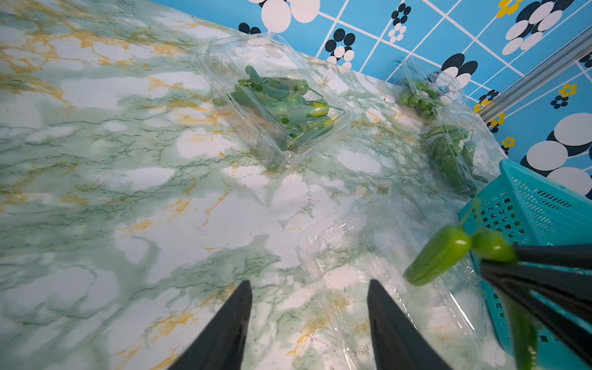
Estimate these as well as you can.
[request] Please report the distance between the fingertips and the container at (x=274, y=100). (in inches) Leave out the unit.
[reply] 8.2
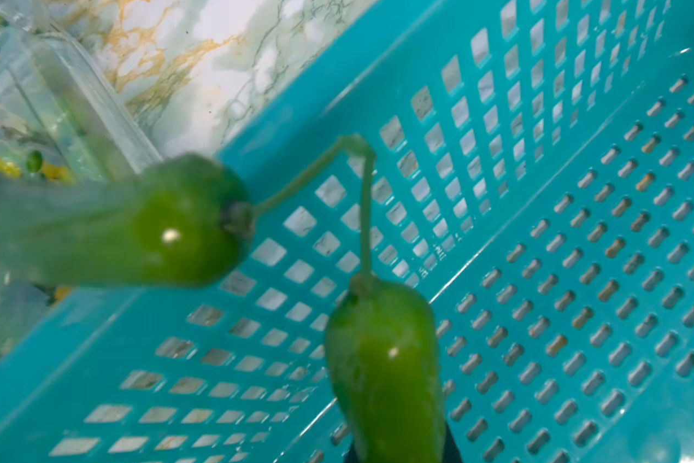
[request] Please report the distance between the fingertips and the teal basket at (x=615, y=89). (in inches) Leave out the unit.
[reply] 6.7
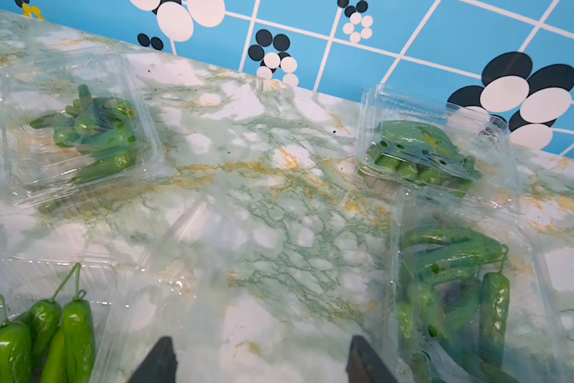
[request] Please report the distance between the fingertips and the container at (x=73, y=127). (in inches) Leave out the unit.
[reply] 11.8
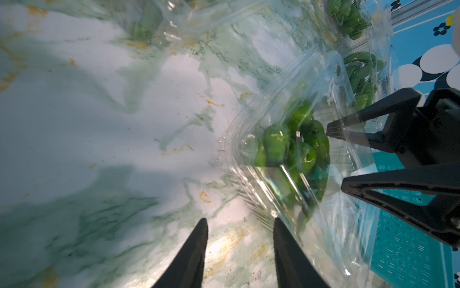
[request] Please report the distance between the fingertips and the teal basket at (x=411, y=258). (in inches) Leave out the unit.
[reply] 13.2
